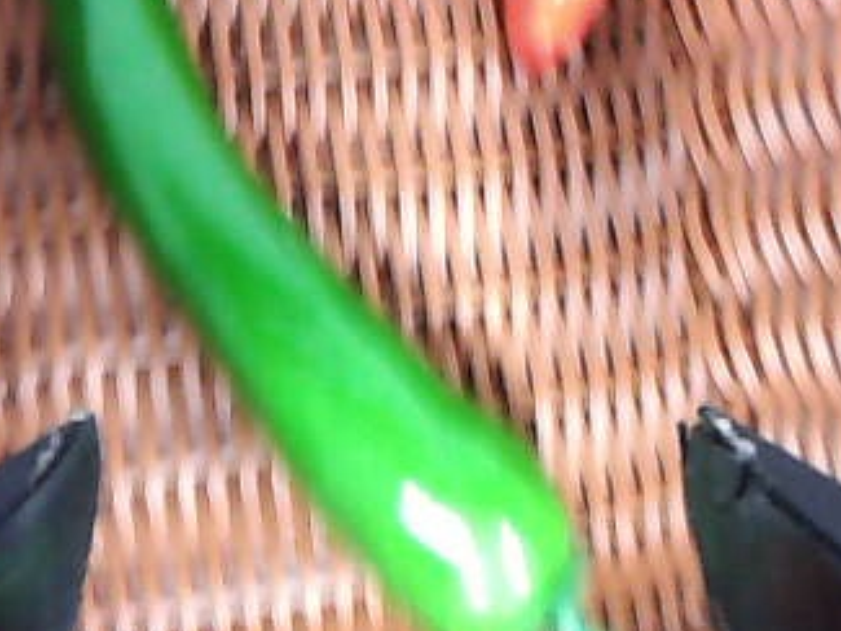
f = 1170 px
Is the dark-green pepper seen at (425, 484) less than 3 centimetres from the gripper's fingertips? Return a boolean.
False
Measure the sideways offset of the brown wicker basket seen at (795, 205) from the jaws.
From here, 0.071 metres to the right.
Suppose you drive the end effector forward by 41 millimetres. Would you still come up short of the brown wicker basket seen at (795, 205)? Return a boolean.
True
